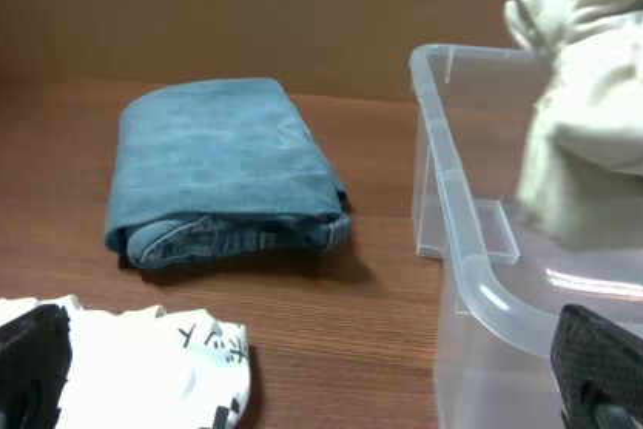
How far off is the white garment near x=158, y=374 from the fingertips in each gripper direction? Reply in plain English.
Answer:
Approximately 7.7 cm to the left, 13.1 cm down and 10.0 cm forward.
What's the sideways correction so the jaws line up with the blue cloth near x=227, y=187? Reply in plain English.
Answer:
Maybe 6.2 cm to the left.
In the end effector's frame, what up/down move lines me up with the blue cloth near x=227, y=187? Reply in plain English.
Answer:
For the arm to point straight at the blue cloth near x=227, y=187, its up/down shift in the tool frame is 10.5 cm down.
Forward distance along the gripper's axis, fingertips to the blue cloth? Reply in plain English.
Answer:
23.6 cm or so.
